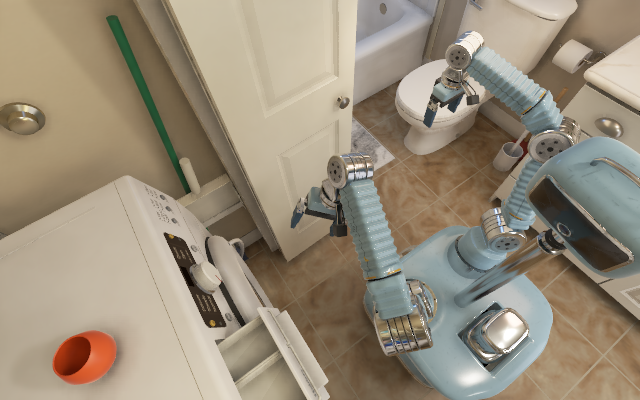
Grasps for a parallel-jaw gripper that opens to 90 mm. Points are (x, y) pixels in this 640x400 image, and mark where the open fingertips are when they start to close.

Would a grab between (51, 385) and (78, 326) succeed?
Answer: No

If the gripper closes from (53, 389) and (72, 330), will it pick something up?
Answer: No

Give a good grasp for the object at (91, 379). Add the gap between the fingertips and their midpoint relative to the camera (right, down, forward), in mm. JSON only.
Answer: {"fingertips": [[74, 387], [96, 327]], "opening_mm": 90, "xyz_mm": [-394, 263, 527]}

